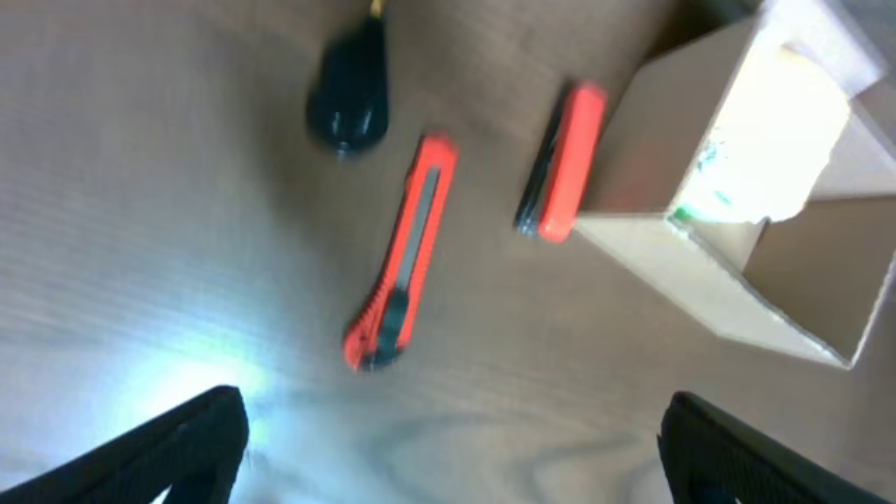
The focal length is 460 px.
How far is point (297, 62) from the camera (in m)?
0.260
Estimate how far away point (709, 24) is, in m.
0.369
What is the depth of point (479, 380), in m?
0.309
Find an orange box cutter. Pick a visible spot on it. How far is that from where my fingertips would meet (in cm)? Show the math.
Where the fingertips would meet: at (446, 414), depth ≈ 9.5 cm
Orange box cutter: at (378, 336), depth ≈ 27.4 cm
Forward = object depth − fingertip depth = 27.4 − 9.5 = 17.9 cm
Right of the fingertips ≈ -4.3 cm
Down from the fingertips ≈ 1.6 cm
Distance = √(forward² + right² + down²) = √(17.9² + (-4.3)² + 1.6²) = 18.5 cm
